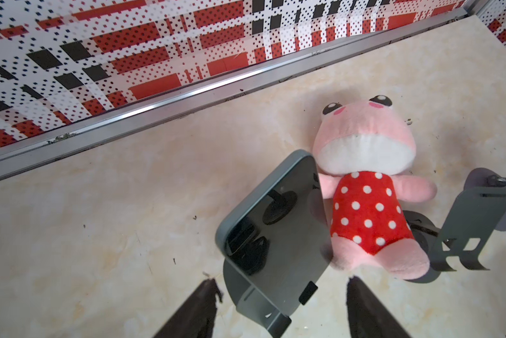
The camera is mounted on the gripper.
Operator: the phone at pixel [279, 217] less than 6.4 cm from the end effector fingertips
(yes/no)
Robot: Yes.
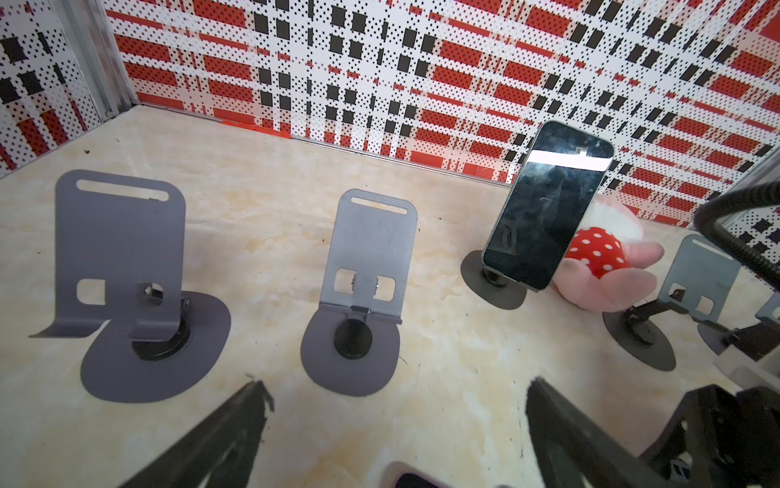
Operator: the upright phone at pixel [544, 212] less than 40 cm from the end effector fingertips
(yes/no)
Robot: Yes.
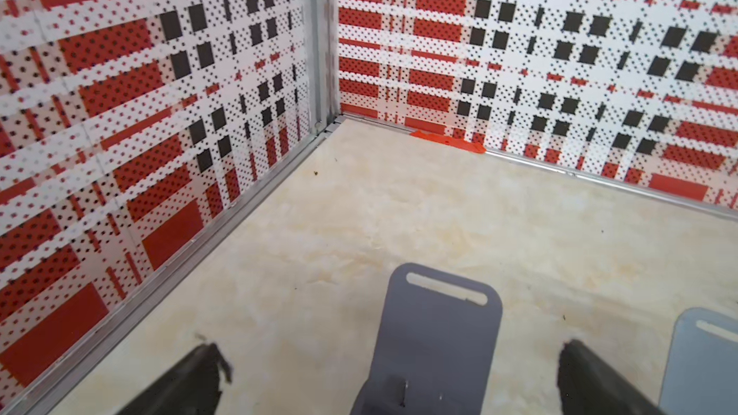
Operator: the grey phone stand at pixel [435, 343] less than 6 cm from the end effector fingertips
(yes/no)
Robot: No.
